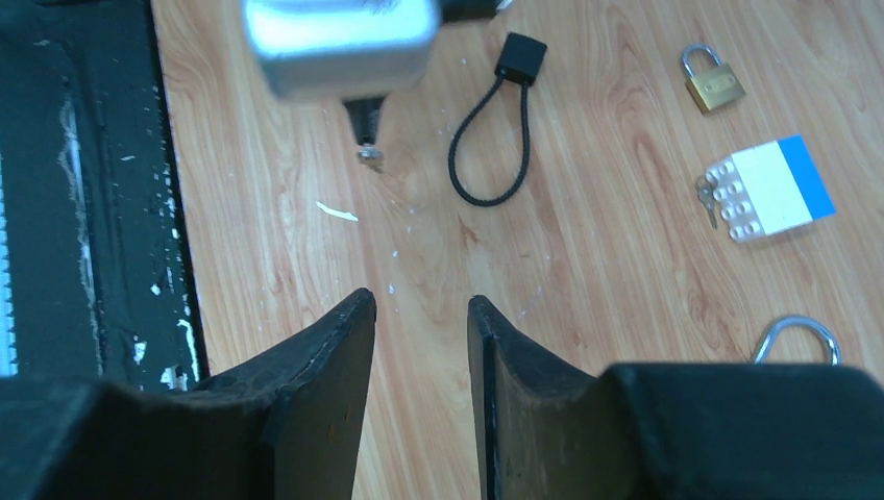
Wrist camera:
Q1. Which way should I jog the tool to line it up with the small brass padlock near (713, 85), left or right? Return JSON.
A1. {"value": "right"}

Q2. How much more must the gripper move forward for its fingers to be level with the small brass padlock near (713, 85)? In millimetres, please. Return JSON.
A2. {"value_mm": 249}

